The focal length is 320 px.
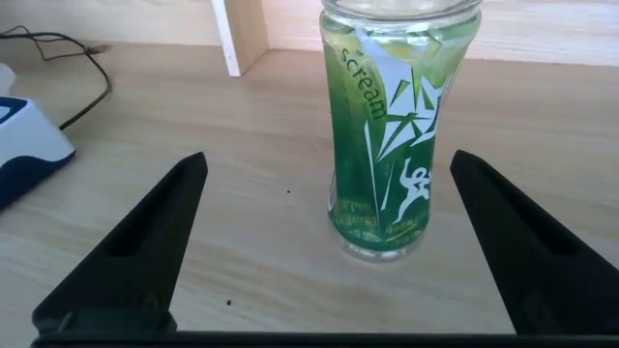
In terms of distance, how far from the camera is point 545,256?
0.245 ft

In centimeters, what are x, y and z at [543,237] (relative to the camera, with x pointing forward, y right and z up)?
(8.0, 6.0, -1.6)

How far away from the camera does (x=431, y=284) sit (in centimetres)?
21.5

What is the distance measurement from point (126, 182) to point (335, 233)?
0.738 ft

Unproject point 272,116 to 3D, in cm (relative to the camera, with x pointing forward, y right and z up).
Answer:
(38.7, -4.5, 7.2)

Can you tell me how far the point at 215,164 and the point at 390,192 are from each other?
0.692 feet

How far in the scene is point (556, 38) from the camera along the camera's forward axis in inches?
16.14

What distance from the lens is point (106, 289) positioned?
0.065 metres

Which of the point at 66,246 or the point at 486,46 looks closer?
the point at 66,246

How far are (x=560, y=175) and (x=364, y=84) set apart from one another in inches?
9.56

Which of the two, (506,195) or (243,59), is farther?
(243,59)

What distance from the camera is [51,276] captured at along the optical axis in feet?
0.833

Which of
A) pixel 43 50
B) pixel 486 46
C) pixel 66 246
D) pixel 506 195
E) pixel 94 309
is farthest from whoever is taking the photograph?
pixel 43 50

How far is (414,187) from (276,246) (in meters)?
0.120

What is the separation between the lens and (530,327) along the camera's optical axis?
7.9 cm

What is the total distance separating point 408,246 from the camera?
0.222 m

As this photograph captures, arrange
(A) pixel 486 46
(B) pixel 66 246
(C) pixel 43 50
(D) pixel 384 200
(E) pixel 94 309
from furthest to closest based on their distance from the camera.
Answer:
(C) pixel 43 50
(A) pixel 486 46
(B) pixel 66 246
(D) pixel 384 200
(E) pixel 94 309

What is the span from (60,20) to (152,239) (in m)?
0.789

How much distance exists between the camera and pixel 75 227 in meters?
0.285

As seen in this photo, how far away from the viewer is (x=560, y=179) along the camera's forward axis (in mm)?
274

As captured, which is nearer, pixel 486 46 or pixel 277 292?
pixel 277 292

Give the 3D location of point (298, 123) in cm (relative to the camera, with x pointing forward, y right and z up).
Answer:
(37.1, -1.2, 6.1)

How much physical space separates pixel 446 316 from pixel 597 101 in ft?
1.096
